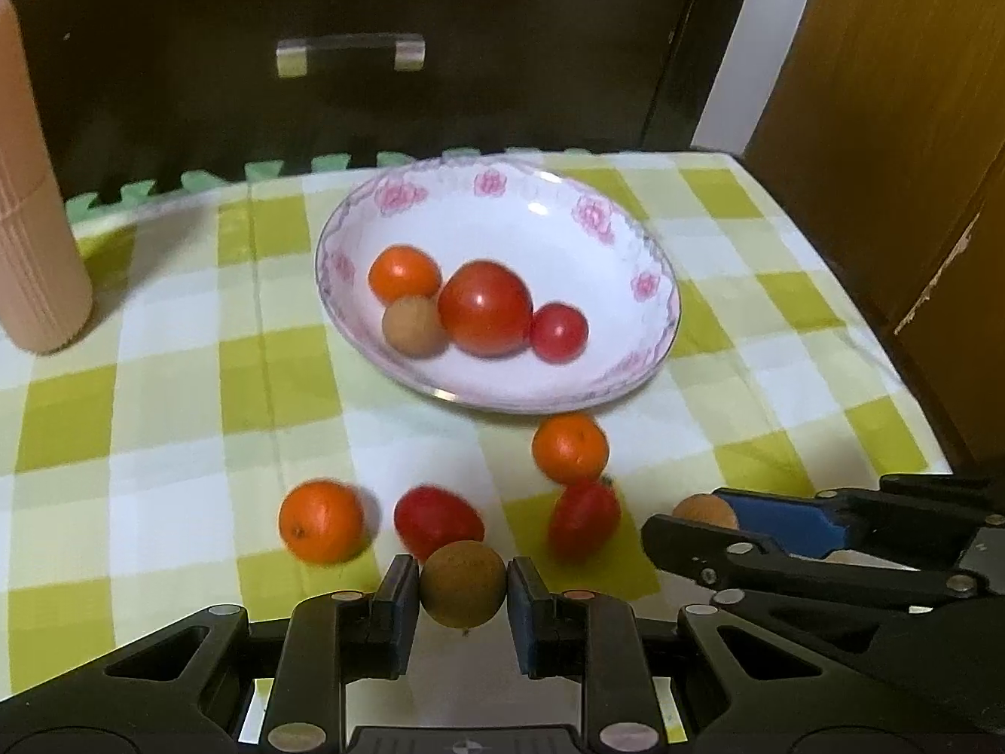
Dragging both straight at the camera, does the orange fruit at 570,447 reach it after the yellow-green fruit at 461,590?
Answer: yes
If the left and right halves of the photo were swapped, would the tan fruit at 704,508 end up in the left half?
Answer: yes
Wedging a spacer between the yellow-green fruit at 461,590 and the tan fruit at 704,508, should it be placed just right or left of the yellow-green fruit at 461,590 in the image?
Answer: right
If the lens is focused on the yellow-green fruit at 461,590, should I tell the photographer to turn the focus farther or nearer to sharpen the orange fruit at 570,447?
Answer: farther
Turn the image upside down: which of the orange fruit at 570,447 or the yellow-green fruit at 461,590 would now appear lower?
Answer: the orange fruit
